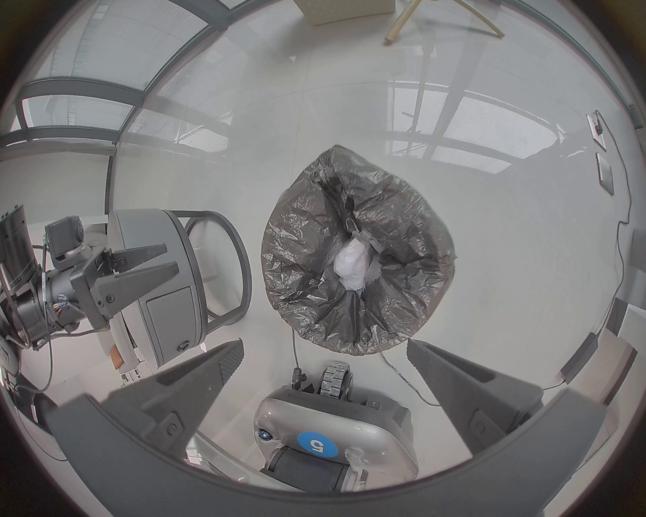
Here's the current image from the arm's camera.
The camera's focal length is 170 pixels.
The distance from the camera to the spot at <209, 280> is 678mm.
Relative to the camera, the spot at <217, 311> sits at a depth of 698mm.
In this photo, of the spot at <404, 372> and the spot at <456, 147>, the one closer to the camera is the spot at <456, 147>.
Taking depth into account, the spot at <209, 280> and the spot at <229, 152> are 529mm apart.
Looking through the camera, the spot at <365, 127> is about 370mm away.
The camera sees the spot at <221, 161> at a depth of 549mm.
